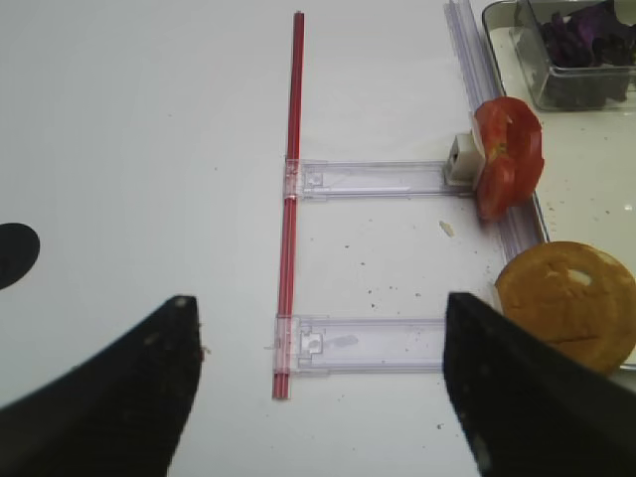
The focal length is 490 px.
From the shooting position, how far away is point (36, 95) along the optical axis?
47.6 cm

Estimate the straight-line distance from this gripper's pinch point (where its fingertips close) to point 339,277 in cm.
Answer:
23.9

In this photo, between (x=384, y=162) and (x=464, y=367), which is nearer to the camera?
(x=464, y=367)

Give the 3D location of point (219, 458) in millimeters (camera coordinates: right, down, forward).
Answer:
(-61, 147, 297)

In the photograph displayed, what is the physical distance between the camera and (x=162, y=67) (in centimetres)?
49.3

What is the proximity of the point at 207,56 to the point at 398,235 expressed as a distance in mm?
278

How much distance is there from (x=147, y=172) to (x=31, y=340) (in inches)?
6.13

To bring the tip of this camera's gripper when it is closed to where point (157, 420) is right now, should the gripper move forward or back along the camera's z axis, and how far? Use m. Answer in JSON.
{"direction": "back", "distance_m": 0.037}

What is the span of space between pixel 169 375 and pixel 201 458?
243 millimetres

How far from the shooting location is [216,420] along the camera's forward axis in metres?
0.309

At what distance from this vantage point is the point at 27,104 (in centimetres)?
47.0

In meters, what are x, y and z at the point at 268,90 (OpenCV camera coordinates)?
(-0.048, -0.120, 0.468)

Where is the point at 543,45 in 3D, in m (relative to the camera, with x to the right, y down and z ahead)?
(0.193, -0.147, 0.422)

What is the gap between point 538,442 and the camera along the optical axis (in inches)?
2.53

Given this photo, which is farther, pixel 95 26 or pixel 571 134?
pixel 95 26

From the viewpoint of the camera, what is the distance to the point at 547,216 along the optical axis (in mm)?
379

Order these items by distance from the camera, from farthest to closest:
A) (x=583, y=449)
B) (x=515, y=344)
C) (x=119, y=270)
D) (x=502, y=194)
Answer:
1. (x=119, y=270)
2. (x=502, y=194)
3. (x=515, y=344)
4. (x=583, y=449)

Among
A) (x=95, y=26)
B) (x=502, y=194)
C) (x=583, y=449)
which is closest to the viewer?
(x=583, y=449)

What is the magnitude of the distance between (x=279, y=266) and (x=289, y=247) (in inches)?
0.69

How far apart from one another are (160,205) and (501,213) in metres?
0.265

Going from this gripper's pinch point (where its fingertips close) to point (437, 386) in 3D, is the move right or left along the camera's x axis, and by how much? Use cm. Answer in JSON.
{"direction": "right", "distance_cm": 2.6}

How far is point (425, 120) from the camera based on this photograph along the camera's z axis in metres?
0.440

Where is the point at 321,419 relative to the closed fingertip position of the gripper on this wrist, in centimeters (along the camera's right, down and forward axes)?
(0.0, 10.0, 18.6)

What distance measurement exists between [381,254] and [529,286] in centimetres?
10.5

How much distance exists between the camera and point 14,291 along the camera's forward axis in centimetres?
36.3

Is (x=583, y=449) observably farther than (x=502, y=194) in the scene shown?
No

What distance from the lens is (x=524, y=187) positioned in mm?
342
